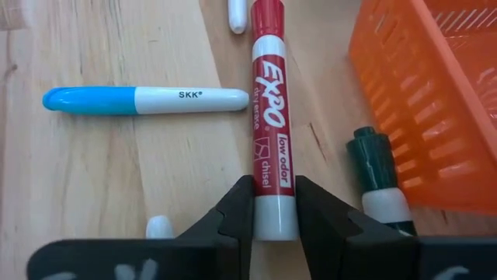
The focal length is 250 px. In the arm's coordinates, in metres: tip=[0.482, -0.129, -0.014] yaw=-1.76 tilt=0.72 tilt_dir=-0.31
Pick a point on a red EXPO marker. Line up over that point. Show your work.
Red EXPO marker: at (267, 117)
Spot straight below the gripper: (273, 183)
Error right in the picture ≈ -0.005 m
Error up in the picture ≈ 0.025 m
Picture right, in the arm's axes = (cos(yaw), sin(yaw)) = (cos(-1.76), sin(-1.76)) = (-0.188, -0.982)
Picture up, in the arm's axes = (-sin(yaw), cos(yaw)) = (0.982, -0.188)
Move = error right * picture right + error up * picture up = -0.005 * (-0.188, -0.982) + 0.025 * (0.982, -0.188) = (0.025, 0.000) m
New position = tip + move = (0.482, -0.129) + (0.025, 0.000) = (0.507, -0.129) m
Length of the move = sqrt(0.025^2 + 0.000^2) = 0.025 m
Already lined up (within 0.02 m)? 0.025 >= 0.02, so no
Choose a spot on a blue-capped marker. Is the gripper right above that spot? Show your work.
Blue-capped marker: at (144, 99)
Spot straight below the gripper: (273, 183)
Error right in the picture ≈ -0.057 m
Error up in the picture ≈ 0.033 m
Picture right, in the arm's axes = (cos(yaw), sin(yaw)) = (cos(-1.76), sin(-1.76)) = (-0.188, -0.982)
Picture up, in the arm's axes = (-sin(yaw), cos(yaw)) = (0.982, -0.188)
Move = error right * picture right + error up * picture up = -0.057 * (-0.188, -0.982) + 0.033 * (0.982, -0.188) = (0.043, 0.050) m
New position = tip + move = (0.482, -0.129) + (0.043, 0.050) = (0.525, -0.079) m
Length of the move = sqrt(0.043^2 + 0.050^2) = 0.066 m
Lined up (within 0.02 m)? 0.066 >= 0.02, so no
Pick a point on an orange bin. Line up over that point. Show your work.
Orange bin: at (435, 101)
Spot straight below the gripper: (273, 183)
Error right in the picture ≈ 0.044 m
Error up in the picture ≈ 0.019 m
Picture right, in the arm's axes = (cos(yaw), sin(yaw)) = (cos(-1.76), sin(-1.76)) = (-0.188, -0.982)
Picture up, in the arm's axes = (-sin(yaw), cos(yaw)) = (0.982, -0.188)
Move = error right * picture right + error up * picture up = 0.044 * (-0.188, -0.982) + 0.019 * (0.982, -0.188) = (0.010, -0.047) m
New position = tip + move = (0.482, -0.129) + (0.010, -0.047) = (0.492, -0.176) m
Length of the move = sqrt(0.010^2 + (-0.047)^2) = 0.048 m
Already lined up (within 0.02 m)? 0.048 >= 0.02, so no
